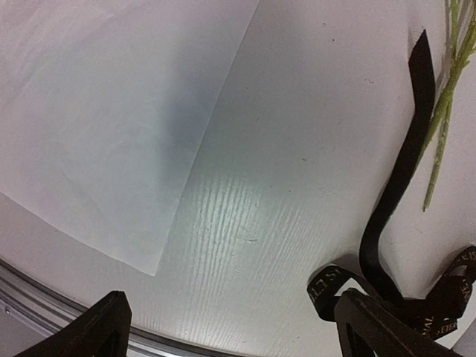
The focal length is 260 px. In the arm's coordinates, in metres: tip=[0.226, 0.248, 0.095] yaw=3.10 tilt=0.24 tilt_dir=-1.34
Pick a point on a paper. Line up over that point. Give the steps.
Paper: at (111, 85)
Where the gripper would land: (244, 215)
Gap right in the image: about -0.099 m
Gap up in the image: about 0.101 m
Image right, in the arm's axes = (cos(yaw), sin(yaw)) = (cos(3.10), sin(3.10)) = (-0.999, 0.042)
Image up, in the arm's axes = (-sin(yaw), cos(yaw)) = (-0.042, -0.999)
Move = gap right * image right + gap up * image up = -0.099 * (-0.999, 0.042) + 0.101 * (-0.042, -0.999) = (0.095, -0.105) m
Goal = tip + move = (0.226, 0.248) + (0.095, -0.105) = (0.321, 0.143) m
Length of the move = sqrt(0.095^2 + (-0.105)^2) = 0.142 m
Lined up before the move (within 0.02 m)? 0.142 >= 0.02, so no
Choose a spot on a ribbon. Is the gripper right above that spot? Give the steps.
Ribbon: at (432, 316)
Where the gripper would land: (244, 215)
Gap right in the image: about 0.204 m
Gap up in the image: about -0.114 m
Image right, in the arm's axes = (cos(yaw), sin(yaw)) = (cos(3.10), sin(3.10)) = (-0.999, 0.042)
Image up, in the arm's axes = (-sin(yaw), cos(yaw)) = (-0.042, -0.999)
Move = gap right * image right + gap up * image up = 0.204 * (-0.999, 0.042) + (-0.114) * (-0.042, -0.999) = (-0.199, 0.122) m
Goal = tip + move = (0.226, 0.248) + (-0.199, 0.122) = (0.027, 0.370) m
Length of the move = sqrt((-0.199)^2 + 0.122^2) = 0.233 m
Lined up (within 0.02 m)? 0.233 >= 0.02, so no
